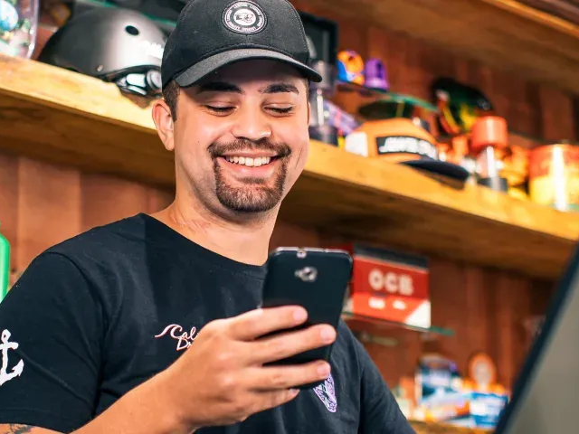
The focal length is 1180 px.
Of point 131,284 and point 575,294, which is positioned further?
point 131,284

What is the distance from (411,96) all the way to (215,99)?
1336 mm

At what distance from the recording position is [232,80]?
1359 mm

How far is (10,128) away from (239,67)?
70 centimetres

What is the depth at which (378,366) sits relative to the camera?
2.48m

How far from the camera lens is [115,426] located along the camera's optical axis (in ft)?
3.23

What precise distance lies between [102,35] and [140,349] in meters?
0.79

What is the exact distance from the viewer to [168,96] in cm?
142

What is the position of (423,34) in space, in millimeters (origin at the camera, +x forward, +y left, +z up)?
(2662, -304, 413)

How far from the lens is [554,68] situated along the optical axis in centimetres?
282

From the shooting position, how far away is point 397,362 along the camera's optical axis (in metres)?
2.52

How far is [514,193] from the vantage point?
2.58 m

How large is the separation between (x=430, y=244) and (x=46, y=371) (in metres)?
1.54

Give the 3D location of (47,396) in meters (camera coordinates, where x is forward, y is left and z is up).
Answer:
(1.11, 0.22, -0.17)

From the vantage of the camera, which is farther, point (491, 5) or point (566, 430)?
point (491, 5)

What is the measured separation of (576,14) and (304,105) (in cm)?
130

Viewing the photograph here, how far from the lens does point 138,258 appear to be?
51.4 inches

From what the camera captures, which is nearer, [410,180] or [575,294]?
[575,294]

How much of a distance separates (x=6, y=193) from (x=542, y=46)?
1.28 metres

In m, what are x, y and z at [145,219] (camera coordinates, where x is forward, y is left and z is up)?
(1.37, 0.17, 0.00)

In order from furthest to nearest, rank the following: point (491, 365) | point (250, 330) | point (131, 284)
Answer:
point (491, 365) > point (131, 284) > point (250, 330)

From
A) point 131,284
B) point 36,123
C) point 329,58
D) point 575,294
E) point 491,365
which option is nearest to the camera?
point 575,294

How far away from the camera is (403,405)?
241 cm
